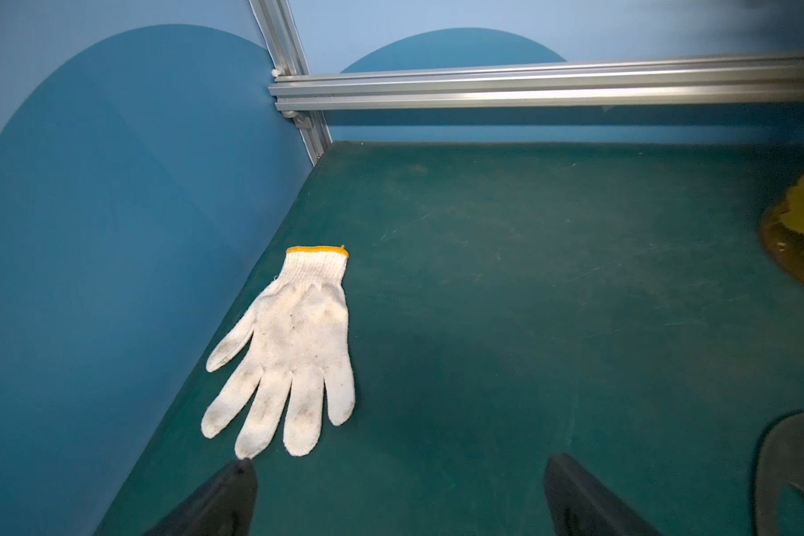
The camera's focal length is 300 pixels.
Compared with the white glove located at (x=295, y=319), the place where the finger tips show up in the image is lower.
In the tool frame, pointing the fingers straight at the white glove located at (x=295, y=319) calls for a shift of 0.102 metres left and 0.071 metres down.
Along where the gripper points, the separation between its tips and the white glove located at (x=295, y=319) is 0.181 metres.
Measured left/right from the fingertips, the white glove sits 0.102 metres left.
